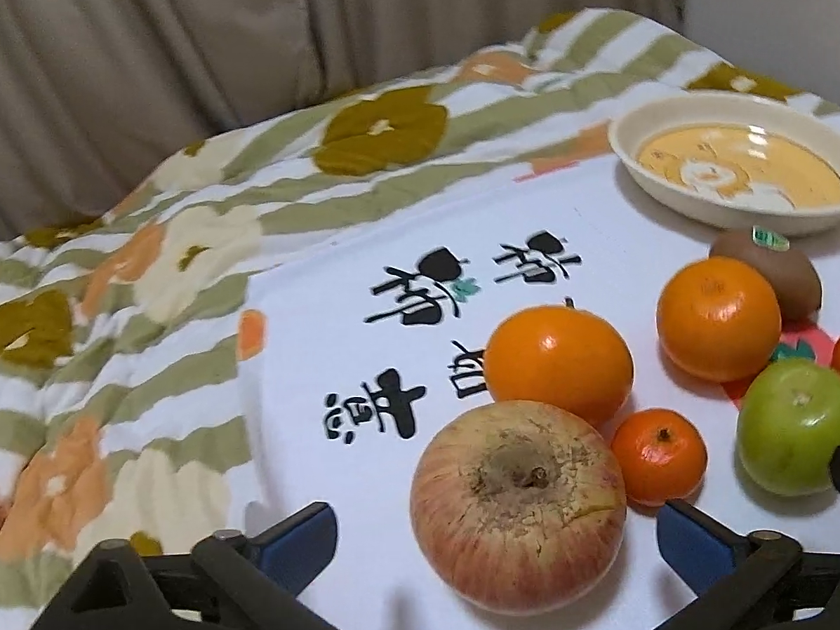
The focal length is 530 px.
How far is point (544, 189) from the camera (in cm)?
36.6
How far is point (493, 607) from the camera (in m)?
0.151
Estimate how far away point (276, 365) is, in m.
0.291
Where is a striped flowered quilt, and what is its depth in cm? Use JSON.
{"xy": [121, 295], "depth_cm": 72.9}
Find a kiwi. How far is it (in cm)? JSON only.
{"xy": [770, 273], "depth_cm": 22.9}
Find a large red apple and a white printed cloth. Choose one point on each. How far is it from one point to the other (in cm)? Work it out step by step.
Large red apple: pixel (517, 508), depth ≈ 14.8 cm
White printed cloth: pixel (338, 337), depth ≈ 29.8 cm
Offset across the image ≈ 11.9 cm
Depth offset = 29.8 − 14.8 = 15.0 cm
Straight-line distance = √(offset across the image² + depth offset²) = √(11.9² + 15.0²) = 19.1 cm
